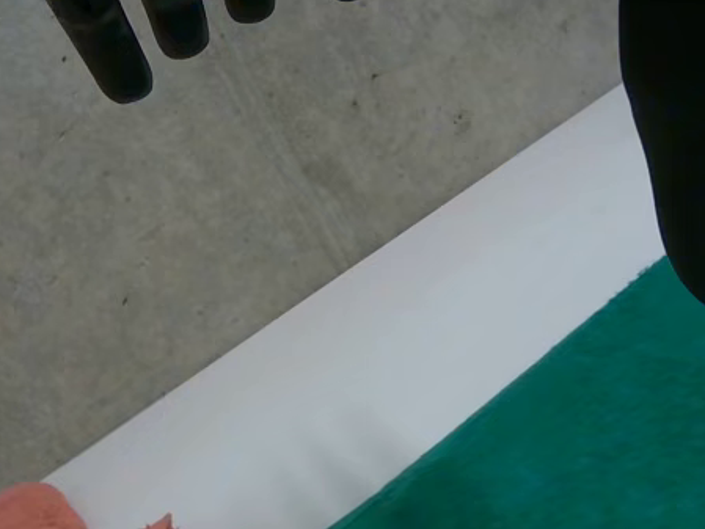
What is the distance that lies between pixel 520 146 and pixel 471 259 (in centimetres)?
30.0

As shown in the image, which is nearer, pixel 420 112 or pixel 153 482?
pixel 153 482

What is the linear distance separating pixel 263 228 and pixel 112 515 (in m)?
0.302

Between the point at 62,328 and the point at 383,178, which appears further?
the point at 383,178

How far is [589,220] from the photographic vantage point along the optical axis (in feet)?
1.535

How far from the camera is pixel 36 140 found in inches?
21.70

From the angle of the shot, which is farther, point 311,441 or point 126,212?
point 126,212

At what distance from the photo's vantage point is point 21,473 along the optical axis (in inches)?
22.67

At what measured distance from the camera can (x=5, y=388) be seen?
56.3 centimetres

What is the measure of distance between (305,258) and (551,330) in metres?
0.347

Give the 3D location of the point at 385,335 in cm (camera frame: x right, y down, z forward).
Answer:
(2.6, 5.4, 47.6)

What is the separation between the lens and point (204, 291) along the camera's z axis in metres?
0.625

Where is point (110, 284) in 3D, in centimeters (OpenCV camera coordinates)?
(-22.9, 1.9, 58.9)

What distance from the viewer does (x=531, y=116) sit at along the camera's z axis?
76.1 centimetres

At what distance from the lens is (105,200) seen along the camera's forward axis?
57.9cm

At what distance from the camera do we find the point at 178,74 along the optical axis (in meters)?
0.592

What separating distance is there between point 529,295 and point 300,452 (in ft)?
0.590

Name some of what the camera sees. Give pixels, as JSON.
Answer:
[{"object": "towel", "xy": [617, 484]}]
